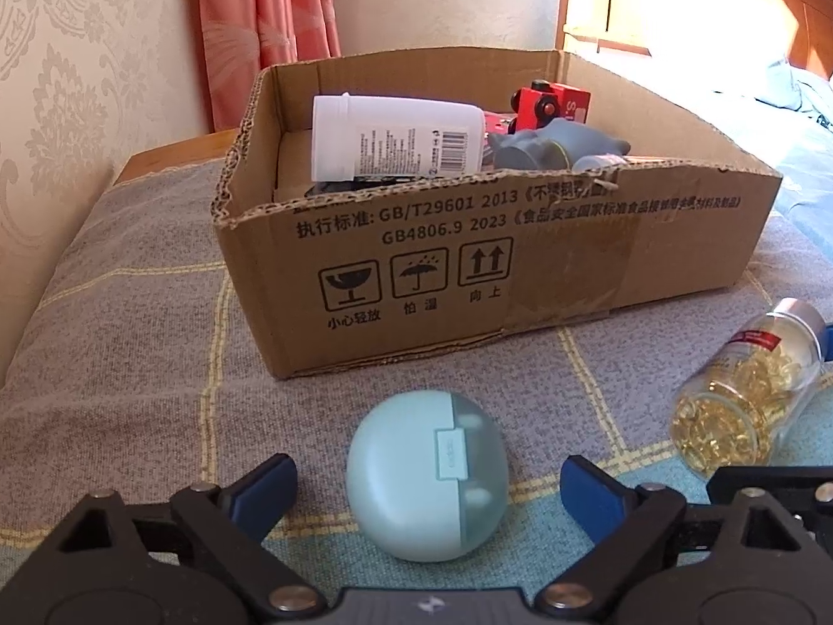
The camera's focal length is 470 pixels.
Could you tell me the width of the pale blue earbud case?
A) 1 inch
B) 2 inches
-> B)
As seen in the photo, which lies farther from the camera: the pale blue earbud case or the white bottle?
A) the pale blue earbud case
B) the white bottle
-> B)
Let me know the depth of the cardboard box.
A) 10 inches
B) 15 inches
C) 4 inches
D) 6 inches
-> D)
